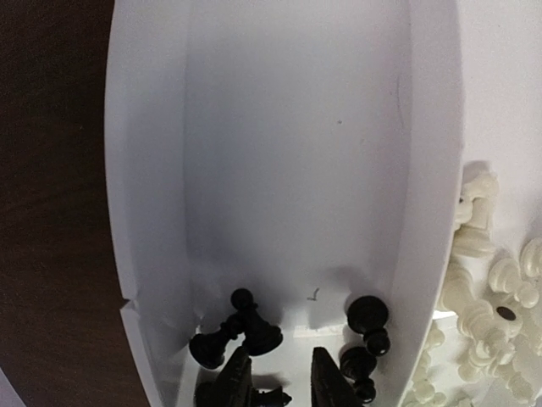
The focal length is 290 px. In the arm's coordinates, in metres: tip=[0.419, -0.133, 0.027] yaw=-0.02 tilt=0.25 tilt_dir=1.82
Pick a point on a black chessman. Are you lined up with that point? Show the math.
Black chessman: pixel (367, 314)
Going straight down, the gripper lands at: (284, 338)
Error right in the picture: about 0.031 m
Error up in the picture: about 0.016 m
Picture right, in the arm's axes = (cos(yaw), sin(yaw)) = (cos(-0.02), sin(-0.02)) = (1.000, -0.020)
Picture up, in the arm's axes = (-sin(yaw), cos(yaw)) = (0.020, 1.000)
Move = error right * picture right + error up * picture up = 0.031 * (1.000, -0.020) + 0.016 * (0.020, 1.000) = (0.031, 0.015) m
Goal = tip + move = (0.419, -0.133) + (0.031, 0.015) = (0.450, -0.118) m
Distance to move = sqrt(0.031^2 + 0.015^2) = 0.034 m
Lined up (within 0.02 m)? 0.034 >= 0.02, so no
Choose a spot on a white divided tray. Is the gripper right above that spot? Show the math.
White divided tray: pixel (284, 144)
Going straight down, the gripper lands at: (284, 338)
Error right in the picture: about 0.000 m
Error up in the picture: about 0.074 m
Picture right, in the arm's axes = (cos(yaw), sin(yaw)) = (cos(-0.02), sin(-0.02)) = (1.000, -0.020)
Picture up, in the arm's axes = (-sin(yaw), cos(yaw)) = (0.020, 1.000)
Move = error right * picture right + error up * picture up = 0.000 * (1.000, -0.020) + 0.074 * (0.020, 1.000) = (0.001, 0.074) m
Goal = tip + move = (0.419, -0.133) + (0.001, 0.074) = (0.420, -0.059) m
Distance to move = sqrt(0.001^2 + 0.074^2) = 0.074 m
Lined up (within 0.02 m)? 0.074 >= 0.02, so no
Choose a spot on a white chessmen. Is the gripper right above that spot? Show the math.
White chessmen: pixel (505, 279)
Going straight down, the gripper lands at: (284, 338)
Error right in the picture: about 0.090 m
Error up in the picture: about 0.027 m
Picture right, in the arm's axes = (cos(yaw), sin(yaw)) = (cos(-0.02), sin(-0.02)) = (1.000, -0.020)
Picture up, in the arm's axes = (-sin(yaw), cos(yaw)) = (0.020, 1.000)
Move = error right * picture right + error up * picture up = 0.090 * (1.000, -0.020) + 0.027 * (0.020, 1.000) = (0.091, 0.025) m
Goal = tip + move = (0.419, -0.133) + (0.091, 0.025) = (0.510, -0.108) m
Distance to move = sqrt(0.091^2 + 0.025^2) = 0.094 m
Lined up (within 0.02 m)? 0.094 >= 0.02, so no
